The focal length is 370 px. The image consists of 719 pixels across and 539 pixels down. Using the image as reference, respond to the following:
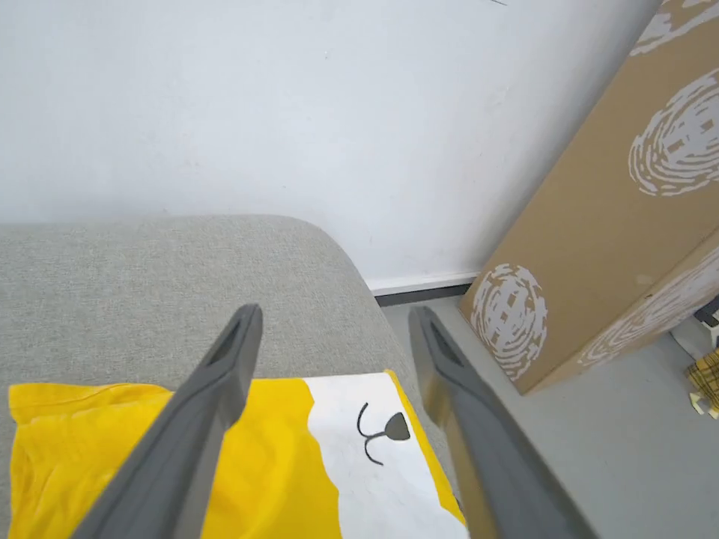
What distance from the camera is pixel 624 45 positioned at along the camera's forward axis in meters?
0.580

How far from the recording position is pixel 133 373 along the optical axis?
0.236 meters

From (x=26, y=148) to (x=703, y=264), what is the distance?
34.31 inches

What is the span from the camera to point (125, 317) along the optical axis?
0.268m

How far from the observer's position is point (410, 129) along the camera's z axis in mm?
540

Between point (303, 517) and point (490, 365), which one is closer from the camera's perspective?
point (303, 517)

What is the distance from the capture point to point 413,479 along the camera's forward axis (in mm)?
226

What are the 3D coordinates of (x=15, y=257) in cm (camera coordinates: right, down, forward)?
(-28.6, -1.0, 28.3)

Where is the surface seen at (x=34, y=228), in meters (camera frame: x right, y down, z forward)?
(-0.298, -0.037, 0.315)

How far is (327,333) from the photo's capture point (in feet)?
1.042

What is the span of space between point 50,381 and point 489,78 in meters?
0.598

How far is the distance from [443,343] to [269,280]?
27.4 cm

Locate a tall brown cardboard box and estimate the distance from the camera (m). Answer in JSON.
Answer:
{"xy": [647, 187], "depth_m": 0.522}

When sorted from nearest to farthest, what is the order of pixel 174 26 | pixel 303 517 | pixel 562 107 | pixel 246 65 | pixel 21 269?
pixel 303 517 → pixel 21 269 → pixel 174 26 → pixel 246 65 → pixel 562 107

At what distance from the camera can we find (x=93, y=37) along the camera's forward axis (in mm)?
323

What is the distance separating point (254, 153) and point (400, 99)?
0.685ft

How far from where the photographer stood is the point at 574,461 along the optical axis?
26.61 inches

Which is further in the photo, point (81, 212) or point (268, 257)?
point (81, 212)

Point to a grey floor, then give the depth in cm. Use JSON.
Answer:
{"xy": [610, 450], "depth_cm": 70.5}
